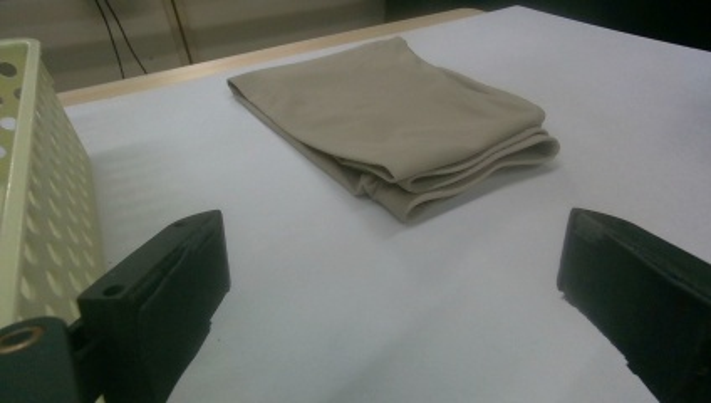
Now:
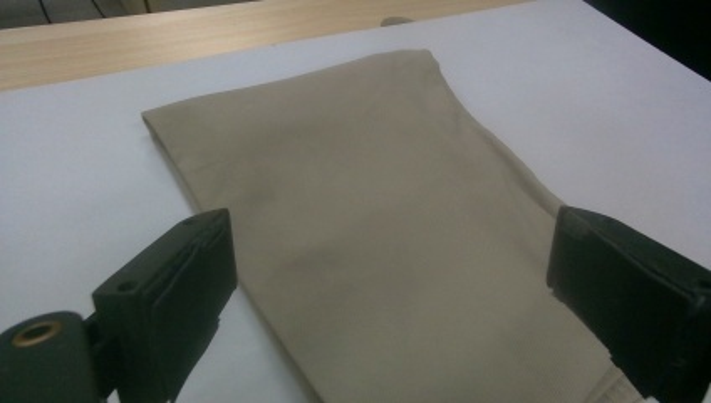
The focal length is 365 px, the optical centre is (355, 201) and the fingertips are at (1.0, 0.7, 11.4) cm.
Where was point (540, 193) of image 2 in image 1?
[477, 86]
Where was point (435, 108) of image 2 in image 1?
[406, 62]
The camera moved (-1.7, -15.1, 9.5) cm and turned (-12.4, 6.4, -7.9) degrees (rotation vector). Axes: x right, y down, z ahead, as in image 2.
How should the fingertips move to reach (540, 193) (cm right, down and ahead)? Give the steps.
Match in image 1: (477, 86)
Lens distortion: small
Without the rotation = (477, 86) rotated by (12.4, -6.4, 7.9) degrees = (463, 14)
Parallax in y = 14 - 193 = -179 px
Pixels from centre = 14 - 201 = -187 px
Depth = (focal length · move down - pixels from centre · move ahead) / parallax = (365 · (-15.1) - (-187) · 9.5) / (-179) = (-5511.5 - (-1776.5)) / (-179) = -3735 / (-179) = 20.9 cm
Right of the camera = (x - centre x) · depth / focal length = (540 - 355) · 20.9 / 365 = 10.6 cm
Down from the camera = (y - centre y) · depth / focal length = (193 - 201) · 20.9 / 365 = -0.5 cm
Offset = (right, down, depth) - fingertips = (10.6, -0.5, 20.9) - (1.0, 0.7, 11.4) = (9.6, -1.2, 9.5) cm
Between the fingers? no
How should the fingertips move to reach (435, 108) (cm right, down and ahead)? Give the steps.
Match in image 1: (406, 62)
Lens distortion: small
Without the rotation = (406, 62) rotated by (12.4, -6.4, 7.9) degrees = (395, -29)
Parallax in y = -29 - 108 = -137 px
Pixels from centre = -29 - 201 = -230 px
Depth = (focal length · move down - pixels from centre · move ahead) / parallax = (365 · (-15.1) - (-230) · 9.5) / (-137) = (-5511.5 - (-2185)) / (-137) = -3326.5 / (-137) = 24.3 cm
Right of the camera = (x - centre x) · depth / focal length = (435 - 355) · 24.3 / 365 = 5.3 cm
Down from the camera = (y - centre y) · depth / focal length = (108 - 201) · 24.3 / 365 = -6.2 cm
Offset = (right, down, depth) - fingertips = (5.3, -6.2, 24.3) - (1.0, 0.7, 11.4) = (4.3, -6.9, 12.9) cm
Between the fingers? no
